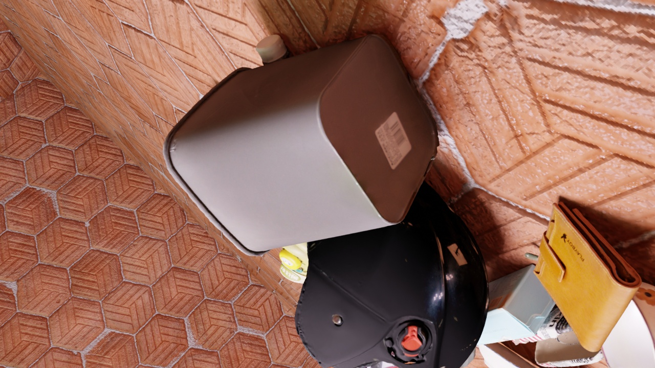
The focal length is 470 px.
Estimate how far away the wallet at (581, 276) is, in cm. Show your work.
Endpoints: (554, 203), (596, 351)
Physical span ~ 15.7 cm
Span in pixels = sqrt((596 - 554)**2 + (351 - 203)**2) = 154 px
Depth = focal length * physical span / span in pixels = 470 * 15.7 / 154 = 47.9 cm
